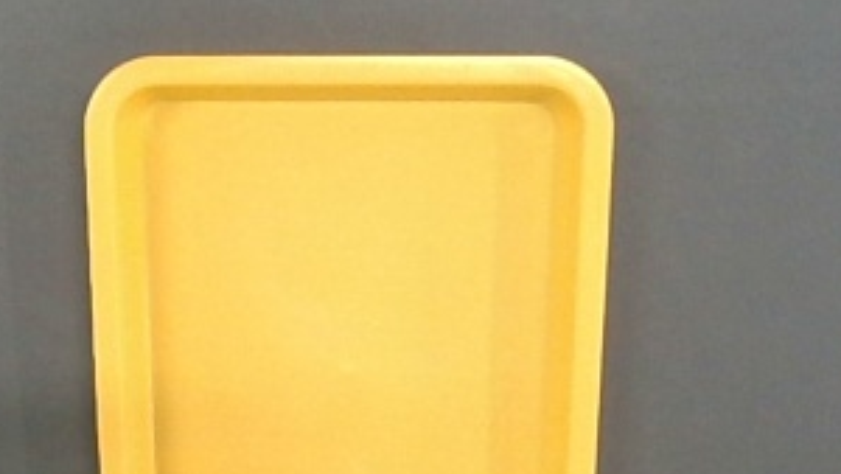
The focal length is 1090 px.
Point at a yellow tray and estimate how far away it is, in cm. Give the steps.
Position in the image: (346, 251)
Endpoints: (96, 360), (598, 360)
Span in the image = 598 − 96 = 502 px
Real span ≈ 26.3 cm
Distance = focal length × real span / span in the image = 1090 × 26.3 / 502 = 57.1 cm
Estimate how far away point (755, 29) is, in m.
0.56
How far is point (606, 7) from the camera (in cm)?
55.6
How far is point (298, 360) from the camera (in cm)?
59.6
